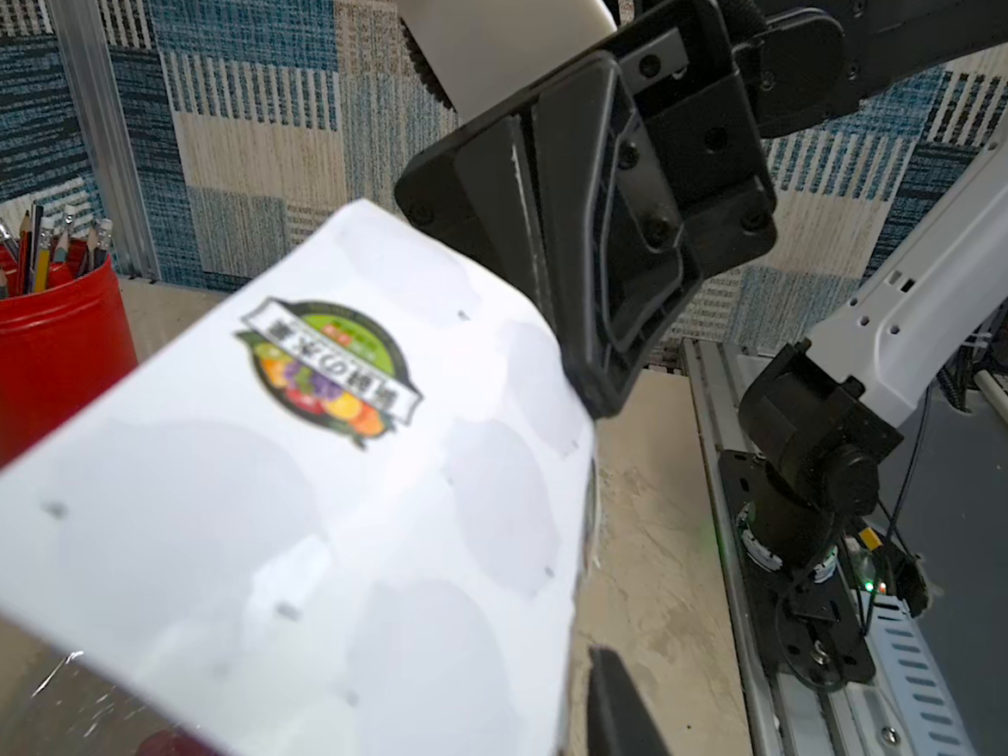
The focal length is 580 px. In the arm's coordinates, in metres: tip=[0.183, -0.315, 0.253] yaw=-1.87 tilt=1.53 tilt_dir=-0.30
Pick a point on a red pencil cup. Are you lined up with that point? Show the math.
Red pencil cup: at (27, 356)
Where the gripper would land if it went straight down: (525, 679)
Error right in the image ≈ -0.311 m
Error up in the image ≈ 0.265 m
Image right, in the arm's axes = (cos(yaw), sin(yaw)) = (cos(-1.87), sin(-1.87)) = (-0.295, -0.956)
Image up, in the arm's axes = (-sin(yaw), cos(yaw)) = (0.956, -0.295)
Move = error right × image right + error up × image up = -0.311 × (-0.295, -0.956) + 0.265 × (0.956, -0.295) = (0.345, 0.219) m
Goal = tip + move = (0.183, -0.315) + (0.345, 0.219) = (0.528, -0.096) m
Distance to move = √(0.345² + 0.219²) = 0.409 m
Lined up (within 0.02 m)? 0.409 ≥ 0.02, so no
